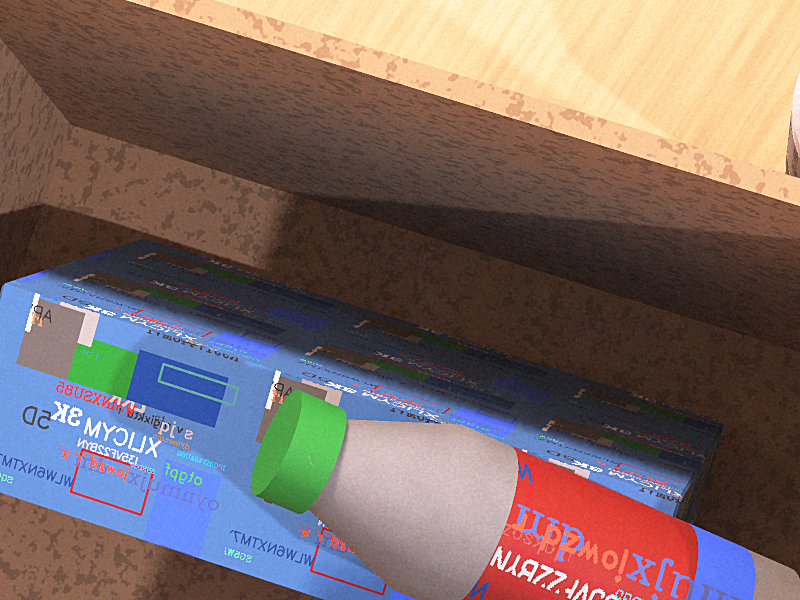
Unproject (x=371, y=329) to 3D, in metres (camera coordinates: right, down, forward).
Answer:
(-0.009, 0.009, 1.007)

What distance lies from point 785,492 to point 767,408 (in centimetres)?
2.8

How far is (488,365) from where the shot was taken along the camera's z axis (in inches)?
39.52

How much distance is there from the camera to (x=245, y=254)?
106.7 centimetres

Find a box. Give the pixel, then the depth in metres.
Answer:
(204, 375), 0.899 metres

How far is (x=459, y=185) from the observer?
959 mm

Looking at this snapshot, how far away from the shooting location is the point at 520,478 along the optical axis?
852 mm

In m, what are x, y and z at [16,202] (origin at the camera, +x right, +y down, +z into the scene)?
(-0.123, -0.031, 1.044)

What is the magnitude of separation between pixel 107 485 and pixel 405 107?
0.137m

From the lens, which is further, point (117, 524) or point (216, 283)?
point (216, 283)

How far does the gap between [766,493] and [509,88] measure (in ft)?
0.519

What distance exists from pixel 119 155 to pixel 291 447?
26.2 cm

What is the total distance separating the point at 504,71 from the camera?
42.27 inches

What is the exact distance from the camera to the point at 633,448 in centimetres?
93.5

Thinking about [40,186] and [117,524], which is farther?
[40,186]

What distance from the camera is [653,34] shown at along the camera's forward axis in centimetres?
107.1

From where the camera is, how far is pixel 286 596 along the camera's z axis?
1046 mm

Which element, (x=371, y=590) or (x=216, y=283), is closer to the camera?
(x=371, y=590)
